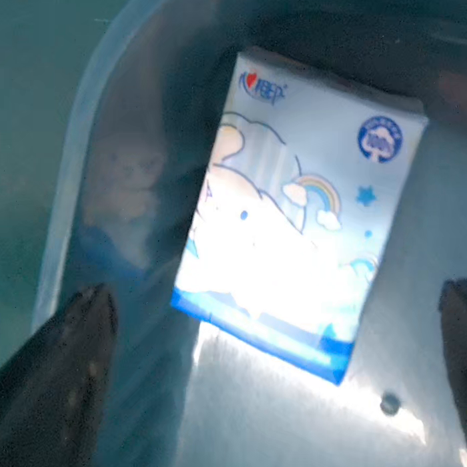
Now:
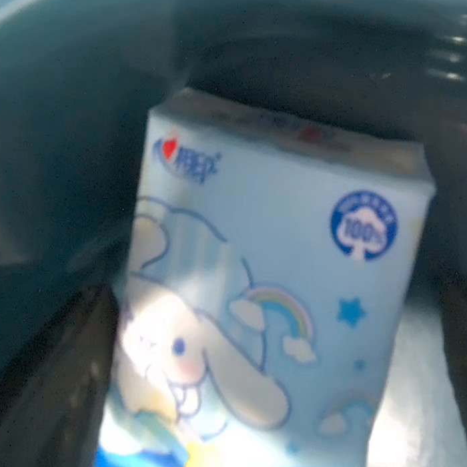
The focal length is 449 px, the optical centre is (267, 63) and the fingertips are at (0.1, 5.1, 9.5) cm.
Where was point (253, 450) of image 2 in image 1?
[287, 290]
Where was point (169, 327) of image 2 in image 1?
[238, 201]
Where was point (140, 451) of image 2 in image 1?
[206, 291]
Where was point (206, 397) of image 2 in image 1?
[259, 251]
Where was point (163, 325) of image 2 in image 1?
[234, 200]
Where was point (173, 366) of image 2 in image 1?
[238, 228]
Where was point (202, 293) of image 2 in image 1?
[265, 178]
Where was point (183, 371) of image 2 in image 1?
[245, 232]
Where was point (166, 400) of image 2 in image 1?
[230, 253]
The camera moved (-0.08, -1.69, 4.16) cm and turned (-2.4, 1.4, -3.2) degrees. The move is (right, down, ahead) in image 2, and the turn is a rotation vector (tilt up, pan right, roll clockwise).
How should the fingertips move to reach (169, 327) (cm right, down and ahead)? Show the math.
In image 1: (238, 201)
Lens distortion: small
Corrected for the turn = (238, 201) rotated by (2.4, -1.4, 3.2) degrees = (220, 179)
Shift in y = 179 - 327 = -148 px
Pixels from centre = 179 - 63 = 116 px
Depth = (focal length · move down - pixels from centre · move ahead) / shift = (449 · (-1.69) - 116 · 4.16) / (-148) = (-758.81 - 482.56) / (-148) = -1241.37 / (-148) = 8.4 cm
Right of the camera ≈ -1.8 cm
Down from the camera ≈ 4.6 cm
From the fingertips = (right, down, depth) - fingertips = (-1.8, 4.6, 8.4) - (0.1, 5.1, 9.5) = (-1.9, -0.5, -1.1) cm
Between the fingers? yes
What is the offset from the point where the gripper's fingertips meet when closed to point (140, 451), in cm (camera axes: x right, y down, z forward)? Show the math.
In image 1: (206, 291)
Lens distortion: small
Corrected for the turn = (206, 291) rotated by (2.4, -1.4, 3.2) degrees = (184, 265)
Shift in y = 265 - 451 = -186 px
Pixels from centre = 265 - 63 = 202 px
Depth = (focal length · move down - pixels from centre · move ahead) / shift = (449 · (-1.69) - 202 · 4.16) / (-186) = (-758.81 - 840.32) / (-186) = -1599.13 / (-186) = 8.6 cm
Right of the camera ≈ -2.4 cm
Down from the camera ≈ 7.0 cm
From the fingertips = (right, down, depth) - fingertips = (-2.4, 7.0, 8.6) - (0.1, 5.1, 9.5) = (-2.5, 1.9, -0.9) cm
Between the fingers? maybe
